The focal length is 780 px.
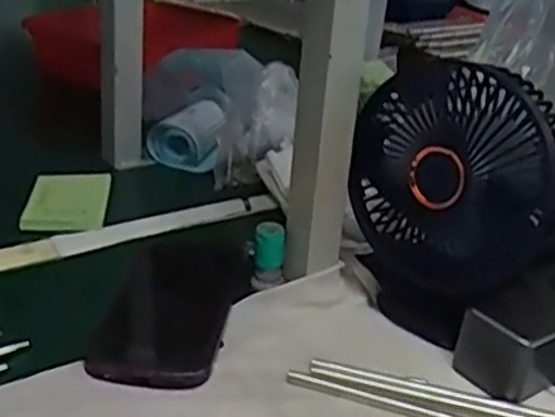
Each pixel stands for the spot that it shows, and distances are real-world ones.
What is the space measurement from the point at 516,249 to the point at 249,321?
190mm

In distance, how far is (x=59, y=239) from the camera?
638 mm

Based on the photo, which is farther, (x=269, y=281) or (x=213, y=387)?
(x=269, y=281)

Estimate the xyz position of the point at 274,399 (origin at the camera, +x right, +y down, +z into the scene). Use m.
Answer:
(-0.002, 0.117, 0.476)

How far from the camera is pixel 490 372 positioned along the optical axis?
1.616ft

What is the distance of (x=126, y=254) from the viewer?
25.21 inches

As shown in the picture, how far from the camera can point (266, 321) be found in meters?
0.548

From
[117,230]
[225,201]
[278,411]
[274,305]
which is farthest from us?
[225,201]

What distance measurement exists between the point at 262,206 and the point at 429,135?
0.886ft

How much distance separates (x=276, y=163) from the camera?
2.488 ft

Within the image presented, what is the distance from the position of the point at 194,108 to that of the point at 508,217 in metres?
0.464

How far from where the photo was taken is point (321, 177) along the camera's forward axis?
539 mm

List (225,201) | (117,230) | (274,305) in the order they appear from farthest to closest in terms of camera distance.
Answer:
(225,201)
(117,230)
(274,305)

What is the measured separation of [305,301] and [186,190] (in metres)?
0.239

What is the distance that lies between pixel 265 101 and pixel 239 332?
29.5 centimetres

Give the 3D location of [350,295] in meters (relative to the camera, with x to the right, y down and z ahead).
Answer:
(0.055, 0.065, 0.583)

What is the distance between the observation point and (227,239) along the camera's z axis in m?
0.682

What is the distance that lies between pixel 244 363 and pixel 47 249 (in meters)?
0.210

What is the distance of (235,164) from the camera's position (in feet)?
2.536

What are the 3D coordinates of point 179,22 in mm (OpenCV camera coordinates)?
(-144, -273, 1144)

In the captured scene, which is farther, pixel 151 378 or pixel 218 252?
pixel 218 252

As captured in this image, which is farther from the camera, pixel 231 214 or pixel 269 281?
pixel 231 214

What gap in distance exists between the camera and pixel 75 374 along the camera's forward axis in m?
0.485
